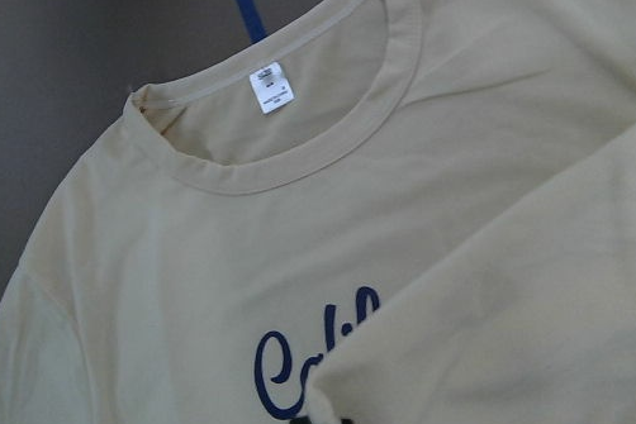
In the real world, how wide is the small white neck label, in centimetres?
2.0
